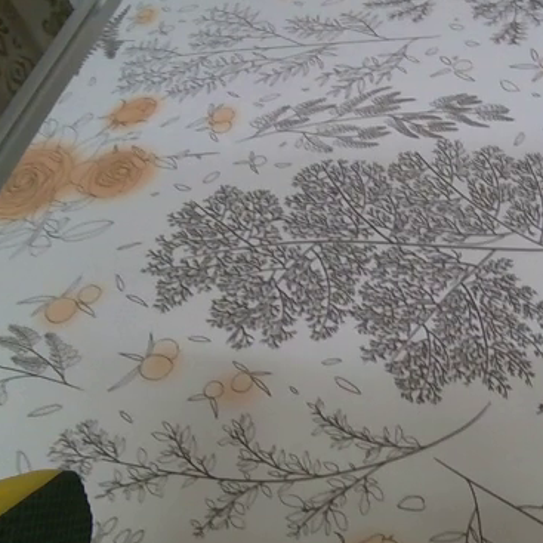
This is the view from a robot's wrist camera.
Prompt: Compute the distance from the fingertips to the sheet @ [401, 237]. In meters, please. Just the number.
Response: 0.121

